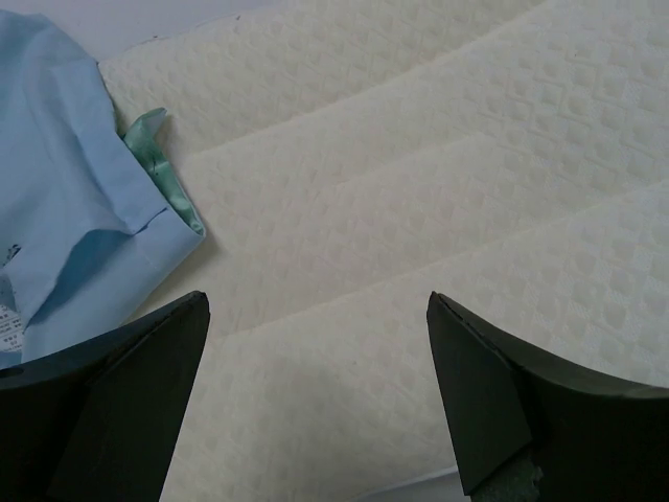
sideways alignment to the cloth at (91, 235): Left: 0.12 m
the cloth at (91, 235) offset from fingertips along pointing direction: 0.06 m
